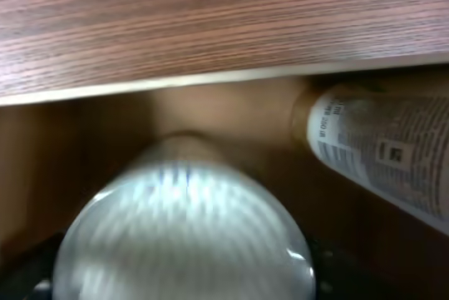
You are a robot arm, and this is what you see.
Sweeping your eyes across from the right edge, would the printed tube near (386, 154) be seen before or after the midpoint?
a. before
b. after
a. before
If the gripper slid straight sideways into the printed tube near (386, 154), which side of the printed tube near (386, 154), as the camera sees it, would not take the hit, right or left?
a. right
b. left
a. right
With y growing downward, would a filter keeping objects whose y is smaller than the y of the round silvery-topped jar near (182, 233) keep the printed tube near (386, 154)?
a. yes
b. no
a. yes
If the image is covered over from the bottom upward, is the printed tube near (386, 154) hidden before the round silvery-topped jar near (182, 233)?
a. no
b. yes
a. no
